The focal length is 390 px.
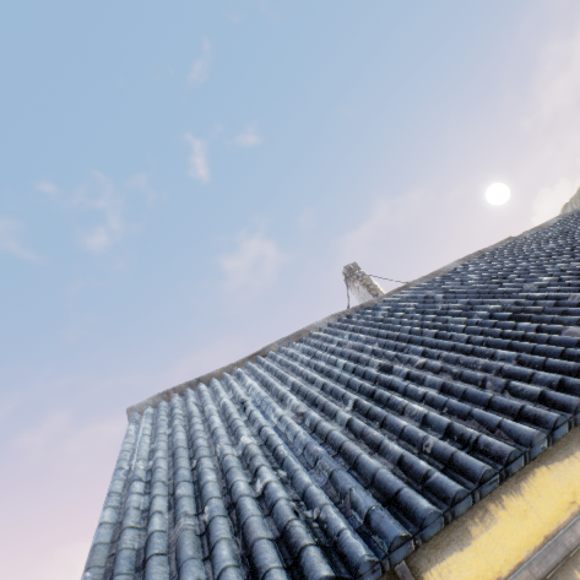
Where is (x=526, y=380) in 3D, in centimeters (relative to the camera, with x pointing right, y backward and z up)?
(166, -270, -63)

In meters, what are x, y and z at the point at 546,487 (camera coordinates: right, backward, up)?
(1.67, -2.55, -1.27)

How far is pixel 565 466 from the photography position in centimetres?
262

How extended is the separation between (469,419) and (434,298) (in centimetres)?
349

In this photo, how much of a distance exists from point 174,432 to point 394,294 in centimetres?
426

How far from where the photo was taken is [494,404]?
2.55 meters

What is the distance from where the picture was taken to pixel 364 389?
11.7 feet

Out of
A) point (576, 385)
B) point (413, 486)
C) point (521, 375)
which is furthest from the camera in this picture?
point (521, 375)

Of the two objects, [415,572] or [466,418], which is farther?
[466,418]

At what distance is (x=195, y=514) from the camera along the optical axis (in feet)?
9.11

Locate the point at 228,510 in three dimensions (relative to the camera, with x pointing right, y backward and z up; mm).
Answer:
(-375, -2663, -1391)

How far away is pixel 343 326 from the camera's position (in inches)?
237

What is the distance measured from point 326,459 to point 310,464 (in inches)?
7.4

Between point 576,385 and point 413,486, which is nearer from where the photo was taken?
point 413,486

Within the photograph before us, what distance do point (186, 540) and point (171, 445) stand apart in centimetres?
184

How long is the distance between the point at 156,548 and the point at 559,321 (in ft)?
11.4

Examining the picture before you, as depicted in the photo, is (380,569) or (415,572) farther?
(415,572)

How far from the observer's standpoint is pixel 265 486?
8.83ft

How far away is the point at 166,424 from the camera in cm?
486

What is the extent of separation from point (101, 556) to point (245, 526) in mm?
1037

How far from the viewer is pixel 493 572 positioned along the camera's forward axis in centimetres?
230

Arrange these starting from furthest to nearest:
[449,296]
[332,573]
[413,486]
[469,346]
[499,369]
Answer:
[449,296] > [469,346] > [499,369] > [413,486] > [332,573]

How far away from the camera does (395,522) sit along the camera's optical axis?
6.40 feet
